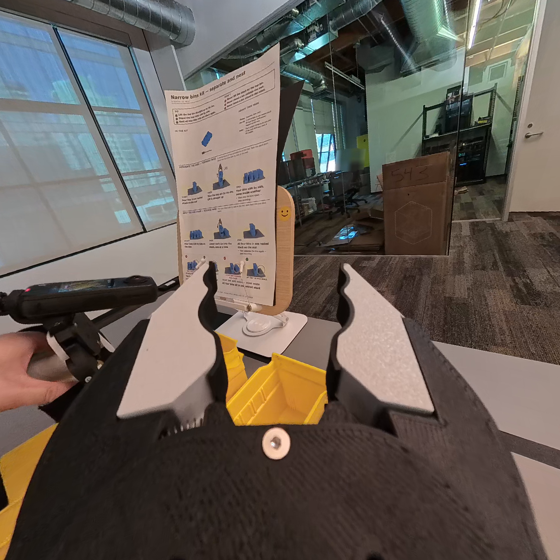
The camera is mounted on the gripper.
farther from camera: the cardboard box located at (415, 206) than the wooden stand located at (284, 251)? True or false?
true
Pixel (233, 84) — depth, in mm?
Roughly 443 mm.
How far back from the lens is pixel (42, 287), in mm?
231 mm.
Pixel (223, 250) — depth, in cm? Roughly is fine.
Depth: 49 cm.
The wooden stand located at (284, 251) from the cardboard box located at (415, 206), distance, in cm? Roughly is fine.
~239 cm
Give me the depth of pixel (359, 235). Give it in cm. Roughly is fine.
Estimated at 310 cm.
